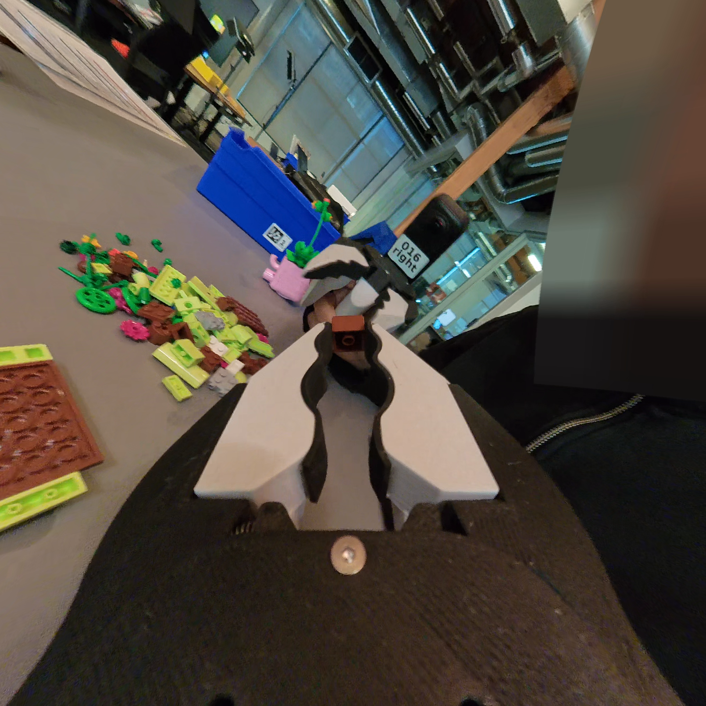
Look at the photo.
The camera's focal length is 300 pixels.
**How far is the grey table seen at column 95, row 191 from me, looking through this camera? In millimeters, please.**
~251 mm

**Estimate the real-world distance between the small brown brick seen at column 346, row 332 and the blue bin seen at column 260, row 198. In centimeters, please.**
~43.1 cm

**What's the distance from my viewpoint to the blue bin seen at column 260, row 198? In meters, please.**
~0.473 m

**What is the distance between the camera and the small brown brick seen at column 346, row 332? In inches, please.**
~5.6 in

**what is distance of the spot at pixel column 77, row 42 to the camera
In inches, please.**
~19.6 in

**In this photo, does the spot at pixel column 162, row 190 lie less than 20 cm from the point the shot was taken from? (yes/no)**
no

